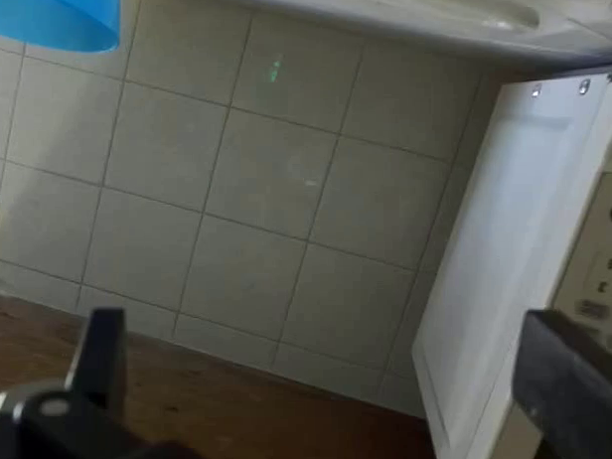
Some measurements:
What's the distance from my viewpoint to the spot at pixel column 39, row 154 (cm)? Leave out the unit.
72.5
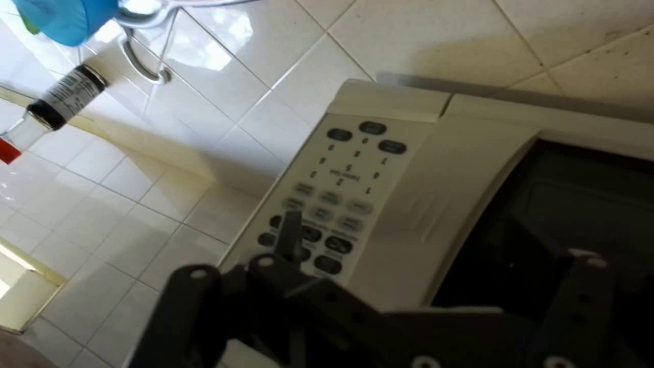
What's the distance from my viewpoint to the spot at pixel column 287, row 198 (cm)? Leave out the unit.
22.1
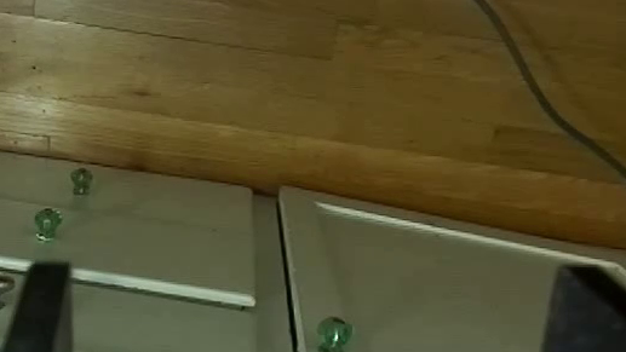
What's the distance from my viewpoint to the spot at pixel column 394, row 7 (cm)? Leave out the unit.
130.8
